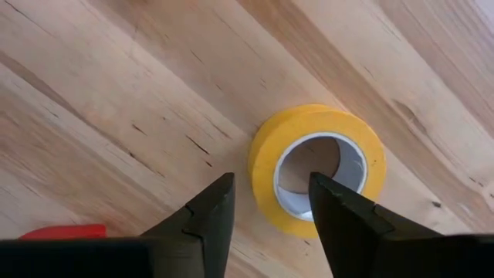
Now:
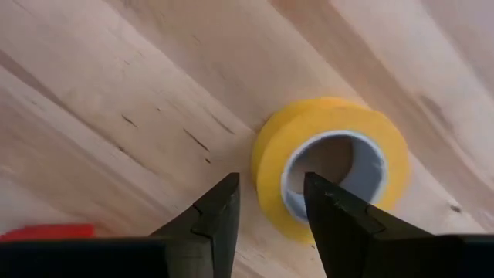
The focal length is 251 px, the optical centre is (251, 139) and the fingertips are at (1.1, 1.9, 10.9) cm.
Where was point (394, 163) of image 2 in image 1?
[372, 161]
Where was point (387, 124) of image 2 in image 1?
[365, 127]
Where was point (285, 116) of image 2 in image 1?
[277, 121]
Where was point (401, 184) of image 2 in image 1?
[379, 180]
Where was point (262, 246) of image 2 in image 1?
[261, 243]
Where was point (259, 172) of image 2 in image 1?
[254, 172]
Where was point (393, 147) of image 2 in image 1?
[371, 147]
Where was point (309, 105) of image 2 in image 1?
[297, 111]
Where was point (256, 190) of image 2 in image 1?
[252, 189]
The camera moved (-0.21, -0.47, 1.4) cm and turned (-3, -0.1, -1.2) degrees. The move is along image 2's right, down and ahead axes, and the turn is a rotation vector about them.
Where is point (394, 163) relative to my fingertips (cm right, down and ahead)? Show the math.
Same point in image 1: (372, 161)
Lens distortion: small
Without the rotation = (372, 161) rotated by (3, 0.1, 1.2) degrees = (372, 150)
Disparity in x = 372 - 394 = -22 px
Pixels from centre = 372 - 251 = 121 px
Depth = (focal length * move right - pixels from centre * move ahead) / disparity = (251 * (-0.21) - 121 * 1.4) / (-22) = (-52.71 - 169.4) / (-22) = -222.11 / (-22) = 10.1 cm
Right of the camera = (x - centre x) * depth / focal length = (394 - 251) * 10.1 / 251 = 5.8 cm
Down from the camera = (y - centre y) * depth / focal length = (163 - 139) * 10.1 / 251 = 1.0 cm
Offset = (right, down, depth) - fingertips = (5.8, 1.0, 10.1) - (1.1, 1.9, 10.9) = (4.7, -0.9, -0.8) cm
Between the fingers? maybe
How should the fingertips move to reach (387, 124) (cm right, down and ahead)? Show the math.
Same point in image 1: (365, 127)
Lens distortion: small
Without the rotation = (365, 127) rotated by (3, 0.1, 1.2) degrees = (366, 116)
Disparity in x = 366 - 387 = -21 px
Pixels from centre = 366 - 251 = 115 px
Depth = (focal length * move right - pixels from centre * move ahead) / disparity = (251 * (-0.21) - 115 * 1.4) / (-21) = (-52.71 - 161) / (-21) = -213.71 / (-21) = 10.2 cm
Right of the camera = (x - centre x) * depth / focal length = (387 - 251) * 10.2 / 251 = 5.5 cm
Down from the camera = (y - centre y) * depth / focal length = (124 - 139) * 10.2 / 251 = -0.6 cm
Offset = (right, down, depth) - fingertips = (5.5, -0.6, 10.2) - (1.1, 1.9, 10.9) = (4.4, -2.5, -0.7) cm
Between the fingers? no
